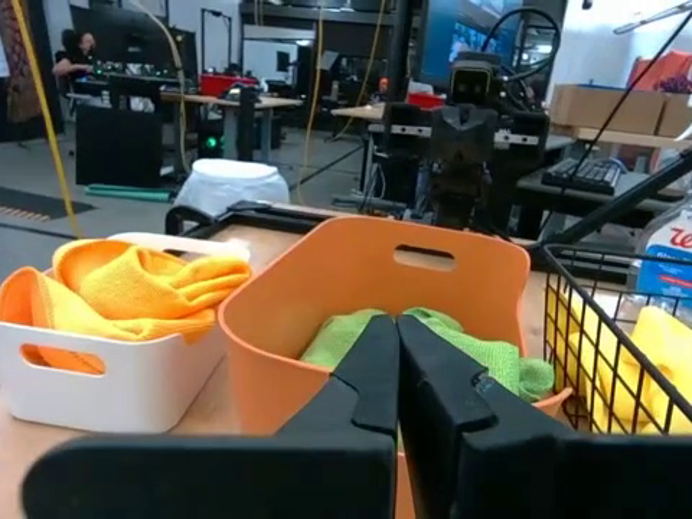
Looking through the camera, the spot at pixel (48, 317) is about 30.2 centimetres away.
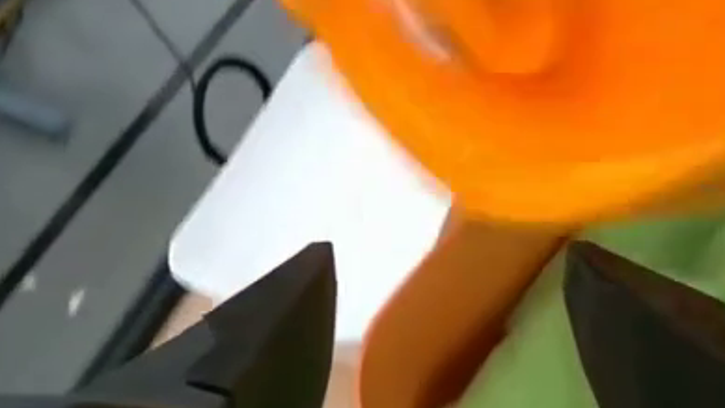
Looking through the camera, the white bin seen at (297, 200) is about 36.3 centimetres away.
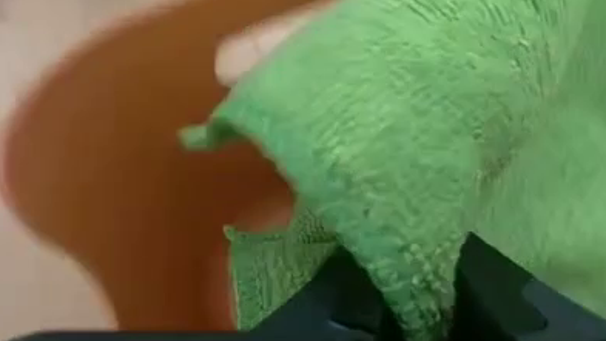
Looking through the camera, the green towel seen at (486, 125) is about 9.2 centimetres away.
